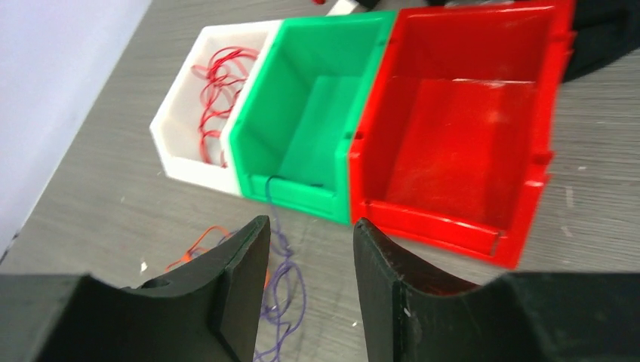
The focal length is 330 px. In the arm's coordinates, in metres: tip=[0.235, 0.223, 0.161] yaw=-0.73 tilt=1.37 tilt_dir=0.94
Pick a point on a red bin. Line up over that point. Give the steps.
Red bin: pixel (452, 154)
Where the gripper would land: (387, 281)
Gap right in the image ≈ 0.069 m
Gap up in the image ≈ 0.101 m
Image right, in the arm's axes = (cos(yaw), sin(yaw)) = (cos(-0.73), sin(-0.73)) = (0.745, -0.667)
Image up, in the arm's axes = (-sin(yaw), cos(yaw)) = (0.667, 0.745)
Move = gap right × image right + gap up × image up = 0.069 × (0.745, -0.667) + 0.101 × (0.667, 0.745) = (0.119, 0.029) m
Goal = tip + move = (0.235, 0.223) + (0.119, 0.029) = (0.354, 0.252) m
Length of the move = √(0.119² + 0.029²) = 0.122 m
Lined up before moving (within 0.02 m)? 0.122 ≥ 0.02, so no
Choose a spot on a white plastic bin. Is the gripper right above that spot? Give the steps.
White plastic bin: pixel (176, 120)
Where the gripper would land: (387, 281)
Gap right in the image ≈ -0.209 m
Gap up in the image ≈ 0.185 m
Image right, in the arm's axes = (cos(yaw), sin(yaw)) = (cos(-0.73), sin(-0.73)) = (0.745, -0.667)
Image up, in the arm's axes = (-sin(yaw), cos(yaw)) = (0.667, 0.745)
Move = gap right × image right + gap up × image up = -0.209 × (0.745, -0.667) + 0.185 × (0.667, 0.745) = (-0.032, 0.277) m
Goal = tip + move = (0.235, 0.223) + (-0.032, 0.277) = (0.203, 0.500) m
Length of the move = √((-0.032)² + 0.277²) = 0.279 m
Lined up (within 0.02 m)? 0.279 ≥ 0.02, so no
